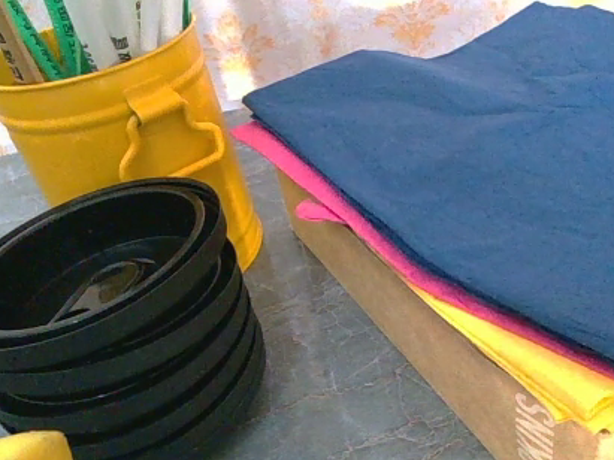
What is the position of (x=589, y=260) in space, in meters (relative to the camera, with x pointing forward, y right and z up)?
(0.158, 0.080, -0.009)

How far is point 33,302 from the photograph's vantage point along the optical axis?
215 millimetres

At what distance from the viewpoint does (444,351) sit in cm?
18.2

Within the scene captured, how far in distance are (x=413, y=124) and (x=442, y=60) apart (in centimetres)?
7.6

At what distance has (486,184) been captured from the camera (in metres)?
0.20

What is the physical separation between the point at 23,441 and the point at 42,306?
13.8 centimetres

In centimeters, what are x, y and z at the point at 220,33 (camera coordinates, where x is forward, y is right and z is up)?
(46.6, -6.6, 15.3)

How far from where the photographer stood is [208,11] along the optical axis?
457 millimetres

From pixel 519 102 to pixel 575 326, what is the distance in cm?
12.9

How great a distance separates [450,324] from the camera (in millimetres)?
165

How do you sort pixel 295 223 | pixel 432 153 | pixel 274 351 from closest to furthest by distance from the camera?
pixel 432 153
pixel 274 351
pixel 295 223

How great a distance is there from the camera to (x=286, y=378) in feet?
0.77

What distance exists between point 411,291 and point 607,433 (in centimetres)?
7.7

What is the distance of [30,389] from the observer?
16.7 centimetres

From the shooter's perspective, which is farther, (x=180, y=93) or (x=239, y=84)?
(x=239, y=84)

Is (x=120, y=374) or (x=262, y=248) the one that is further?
(x=262, y=248)

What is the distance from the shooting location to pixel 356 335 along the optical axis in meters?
0.24

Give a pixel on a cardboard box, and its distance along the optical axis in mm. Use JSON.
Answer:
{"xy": [478, 399], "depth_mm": 172}
